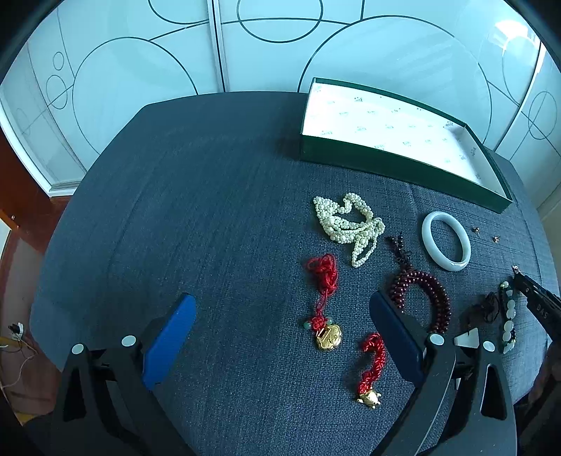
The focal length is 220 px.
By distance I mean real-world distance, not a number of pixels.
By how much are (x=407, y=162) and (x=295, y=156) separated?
0.129m

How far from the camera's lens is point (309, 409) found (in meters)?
0.114

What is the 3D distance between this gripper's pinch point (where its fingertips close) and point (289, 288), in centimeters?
3.2

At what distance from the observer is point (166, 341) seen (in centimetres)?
7.1

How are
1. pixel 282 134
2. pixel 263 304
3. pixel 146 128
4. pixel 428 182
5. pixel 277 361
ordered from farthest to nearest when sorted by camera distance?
1. pixel 146 128
2. pixel 282 134
3. pixel 428 182
4. pixel 263 304
5. pixel 277 361

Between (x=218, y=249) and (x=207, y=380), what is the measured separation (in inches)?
4.29

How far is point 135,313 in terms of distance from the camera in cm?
14.7

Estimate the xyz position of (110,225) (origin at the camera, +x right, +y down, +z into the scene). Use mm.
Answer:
(-204, -11, 194)

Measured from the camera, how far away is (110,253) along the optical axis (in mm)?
175

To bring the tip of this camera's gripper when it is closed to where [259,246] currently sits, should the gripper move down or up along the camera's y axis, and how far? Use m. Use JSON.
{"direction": "up", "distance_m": 0.025}

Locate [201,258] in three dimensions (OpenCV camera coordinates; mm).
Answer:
(-70, 20, 175)

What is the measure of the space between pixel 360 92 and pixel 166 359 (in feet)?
1.420

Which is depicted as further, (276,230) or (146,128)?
(146,128)

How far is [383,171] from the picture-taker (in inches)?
8.60

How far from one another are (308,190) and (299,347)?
0.475ft

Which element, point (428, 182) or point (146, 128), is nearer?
point (428, 182)

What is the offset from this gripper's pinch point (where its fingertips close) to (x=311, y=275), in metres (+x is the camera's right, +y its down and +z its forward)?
(0.023, -0.002, 0.036)

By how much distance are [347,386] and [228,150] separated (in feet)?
0.893

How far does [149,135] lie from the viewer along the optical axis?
0.282 metres

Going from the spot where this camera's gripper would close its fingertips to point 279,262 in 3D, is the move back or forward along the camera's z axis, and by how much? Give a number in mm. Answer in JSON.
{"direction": "forward", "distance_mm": 42}

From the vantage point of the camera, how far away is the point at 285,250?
0.178 meters

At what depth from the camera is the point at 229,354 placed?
0.136m

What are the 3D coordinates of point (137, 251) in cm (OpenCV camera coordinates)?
(-14.4, 1.7, 17.8)

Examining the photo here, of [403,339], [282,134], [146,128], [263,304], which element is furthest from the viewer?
[146,128]

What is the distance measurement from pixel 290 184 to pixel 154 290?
16.6cm

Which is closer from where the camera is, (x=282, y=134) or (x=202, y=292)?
(x=202, y=292)

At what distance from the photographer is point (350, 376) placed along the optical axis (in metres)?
0.126
